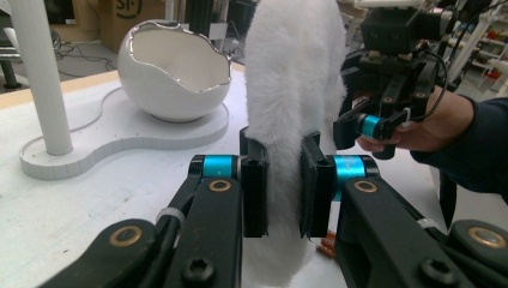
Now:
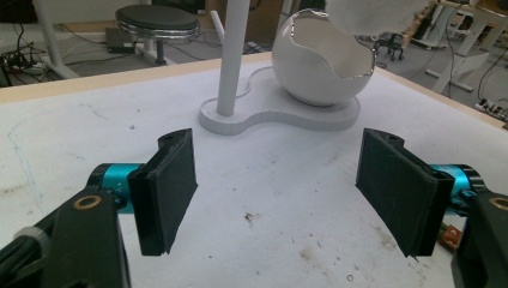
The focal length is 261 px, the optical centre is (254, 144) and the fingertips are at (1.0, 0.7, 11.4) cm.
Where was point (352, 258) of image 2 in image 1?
out of view
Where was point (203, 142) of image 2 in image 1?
[25, 196]
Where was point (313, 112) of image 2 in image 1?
[177, 130]
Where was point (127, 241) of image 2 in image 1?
out of view
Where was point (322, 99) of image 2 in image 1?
[185, 114]
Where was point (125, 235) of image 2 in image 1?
out of view
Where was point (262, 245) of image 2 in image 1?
out of view
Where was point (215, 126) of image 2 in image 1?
[43, 172]
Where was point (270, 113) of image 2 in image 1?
[123, 141]
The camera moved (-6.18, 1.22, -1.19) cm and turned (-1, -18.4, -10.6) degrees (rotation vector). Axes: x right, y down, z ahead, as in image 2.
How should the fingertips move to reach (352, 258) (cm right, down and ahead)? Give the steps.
Same point in image 1: out of view, so can't triangulate
Depth ≈ 19.5 cm
Right of the camera = (x - centre x) × depth / focal length = (352 - 254) × 19.5 / 261 = 7.3 cm
Down from the camera = (y - centre y) × depth / focal length = (258 - 144) × 19.5 / 261 = 8.5 cm
From the fingertips = (right, down, depth) - fingertips = (7.3, 8.5, 19.5) - (1.0, 0.7, 11.4) = (6.3, 7.8, 8.1) cm
Would closing now pinch that exact spot? no
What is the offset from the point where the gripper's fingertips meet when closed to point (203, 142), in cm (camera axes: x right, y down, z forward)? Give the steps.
Same point in image 1: (25, 196)
Lens distortion: small
With the camera's turn undone = (25, 196) rotated by (1, 18.4, 10.6) degrees = (140, 154)
Parallax in x = 140 - 203 = -63 px
Pixels from centre = 140 - 254 = -114 px
Depth = (focal length × move right - pixels from centre × move ahead) / parallax = (261 × (-6.18) - (-114) × (-1.19)) / (-63) = (-1612.98 - 135.66) / (-63) = -1748.64 / (-63) = 27.8 cm
Right of the camera = (x - centre x) × depth / focal length = (203 - 254) × 27.8 / 261 = -5.4 cm
Down from the camera = (y - centre y) × depth / focal length = (142 - 144) × 27.8 / 261 = -0.2 cm
From the fingertips = (right, down, depth) - fingertips = (-5.4, -0.2, 27.8) - (1.0, 0.7, 11.4) = (-6.4, -0.9, 16.4) cm
Would closing now pinch that exact spot? no
